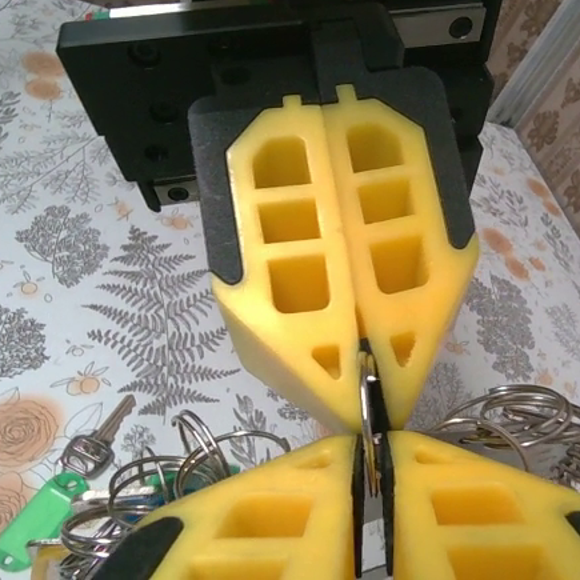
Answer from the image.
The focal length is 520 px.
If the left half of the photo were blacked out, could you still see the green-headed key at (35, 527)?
no
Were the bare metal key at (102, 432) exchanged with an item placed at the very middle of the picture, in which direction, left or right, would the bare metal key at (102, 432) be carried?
right
